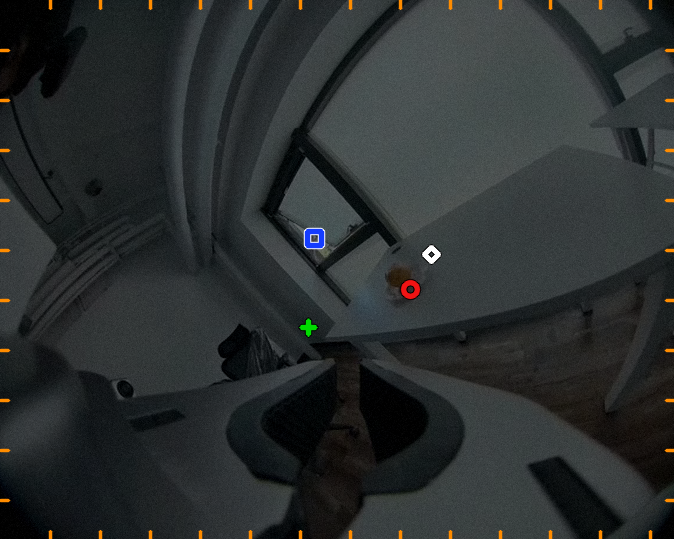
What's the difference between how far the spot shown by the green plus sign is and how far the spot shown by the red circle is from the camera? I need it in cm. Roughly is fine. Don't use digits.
one hundred eighty-seven centimetres
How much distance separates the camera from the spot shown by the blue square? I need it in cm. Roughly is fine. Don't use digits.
one hundred ninety-two centimetres
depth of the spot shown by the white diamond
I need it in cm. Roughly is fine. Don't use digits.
forty-eight centimetres
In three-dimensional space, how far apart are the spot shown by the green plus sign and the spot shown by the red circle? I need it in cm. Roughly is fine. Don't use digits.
two hundred eight centimetres
